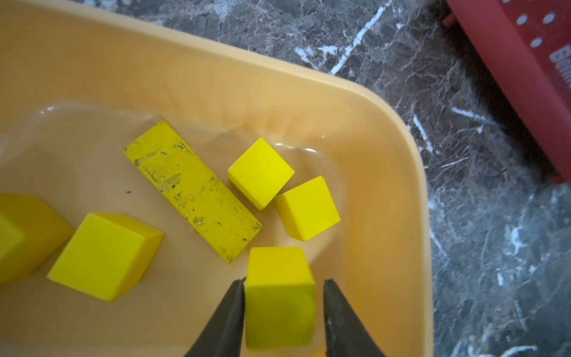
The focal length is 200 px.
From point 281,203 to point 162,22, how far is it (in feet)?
0.521

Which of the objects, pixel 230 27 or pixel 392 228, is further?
pixel 230 27

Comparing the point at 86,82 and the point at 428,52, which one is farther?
the point at 428,52

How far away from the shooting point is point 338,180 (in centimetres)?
16.0

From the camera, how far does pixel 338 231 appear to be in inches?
6.11

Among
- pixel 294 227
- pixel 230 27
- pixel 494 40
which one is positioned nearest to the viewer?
pixel 294 227

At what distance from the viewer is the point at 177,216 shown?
13.2 cm

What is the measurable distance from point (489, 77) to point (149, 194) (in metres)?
0.374

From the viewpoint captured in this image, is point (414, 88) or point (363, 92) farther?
point (414, 88)

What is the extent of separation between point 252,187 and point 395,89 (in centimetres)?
17.9

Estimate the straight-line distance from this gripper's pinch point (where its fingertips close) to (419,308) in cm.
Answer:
6.7

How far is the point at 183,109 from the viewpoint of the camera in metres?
0.133

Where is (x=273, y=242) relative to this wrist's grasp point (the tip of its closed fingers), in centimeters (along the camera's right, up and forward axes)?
(-0.7, 0.6, 4.9)

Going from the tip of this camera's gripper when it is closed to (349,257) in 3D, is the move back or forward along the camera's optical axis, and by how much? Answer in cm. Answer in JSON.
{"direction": "forward", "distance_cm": 5.0}

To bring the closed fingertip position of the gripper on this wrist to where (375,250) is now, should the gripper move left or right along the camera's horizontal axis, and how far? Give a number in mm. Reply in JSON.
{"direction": "right", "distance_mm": 57}

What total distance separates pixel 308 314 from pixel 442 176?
0.195m

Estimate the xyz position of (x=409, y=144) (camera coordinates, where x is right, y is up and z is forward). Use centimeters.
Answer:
(6.8, 1.7, 10.8)

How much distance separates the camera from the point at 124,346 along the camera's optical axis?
4.46 inches

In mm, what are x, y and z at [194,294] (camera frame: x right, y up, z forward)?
(-56, -70, 127)

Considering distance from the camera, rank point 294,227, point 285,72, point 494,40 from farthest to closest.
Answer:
point 494,40, point 294,227, point 285,72

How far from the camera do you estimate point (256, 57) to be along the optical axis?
9.5cm

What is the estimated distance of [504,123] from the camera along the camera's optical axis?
23.3 centimetres

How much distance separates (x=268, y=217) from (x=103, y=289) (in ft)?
0.303

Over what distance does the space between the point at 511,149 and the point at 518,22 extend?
0.397 ft

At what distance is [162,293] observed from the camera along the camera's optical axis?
12.3 centimetres

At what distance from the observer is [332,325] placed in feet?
0.259

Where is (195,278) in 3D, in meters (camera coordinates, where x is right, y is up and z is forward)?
(-0.056, -0.061, 0.129)
